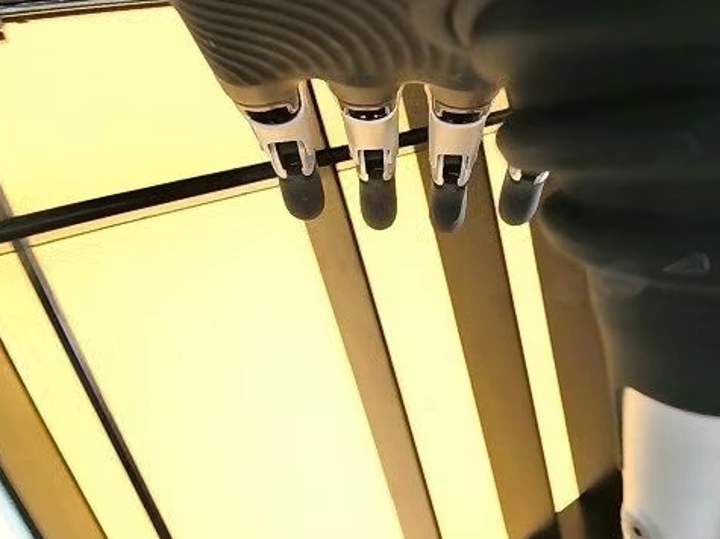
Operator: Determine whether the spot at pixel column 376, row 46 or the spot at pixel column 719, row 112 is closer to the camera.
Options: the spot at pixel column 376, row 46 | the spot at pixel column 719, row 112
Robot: the spot at pixel column 719, row 112
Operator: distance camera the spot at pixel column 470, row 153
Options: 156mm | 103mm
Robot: 156mm
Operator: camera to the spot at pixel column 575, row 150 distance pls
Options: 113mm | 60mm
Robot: 60mm
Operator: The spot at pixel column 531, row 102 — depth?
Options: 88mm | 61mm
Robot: 61mm
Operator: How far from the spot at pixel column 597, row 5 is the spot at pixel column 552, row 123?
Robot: 13mm
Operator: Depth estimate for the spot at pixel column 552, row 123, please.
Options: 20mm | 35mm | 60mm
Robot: 60mm
